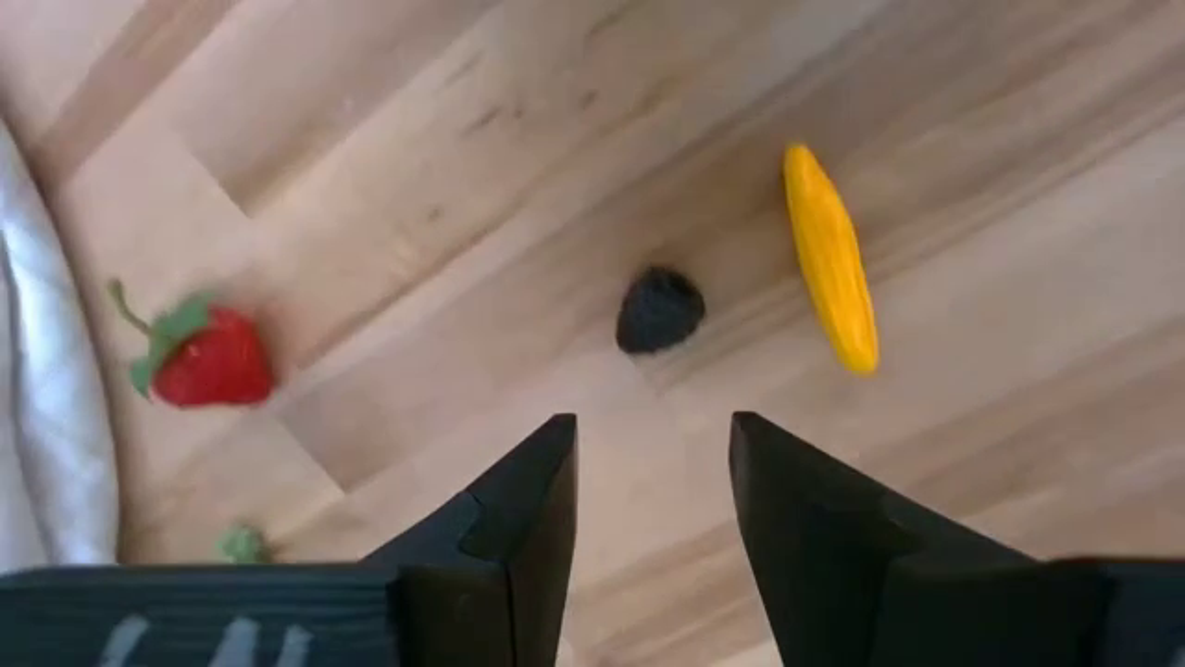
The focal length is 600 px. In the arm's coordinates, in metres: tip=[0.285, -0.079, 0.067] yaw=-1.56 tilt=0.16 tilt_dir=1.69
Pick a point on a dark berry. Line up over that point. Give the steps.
Dark berry: at (660, 310)
Spot straight below the gripper: (679, 322)
Offset right in the image ≈ -0.005 m
Offset up in the image ≈ 0.003 m
Image right, in the arm's axes = (cos(yaw), sin(yaw)) = (cos(-1.56), sin(-1.56)) = (0.011, -1.000)
Image up, in the arm's axes = (-sin(yaw), cos(yaw)) = (1.000, 0.011)
Move = offset right × image right + offset up × image up = -0.005 × (0.011, -1.000) + 0.003 × (1.000, 0.011) = (0.003, 0.005) m
Target = tip + move = (0.285, -0.079) + (0.003, 0.005) = (0.288, -0.074) m
Distance to move = √(0.003² + 0.005²) = 0.006 m
Lined up already (within 0.02 m)? 0.006 < 0.02, so yes
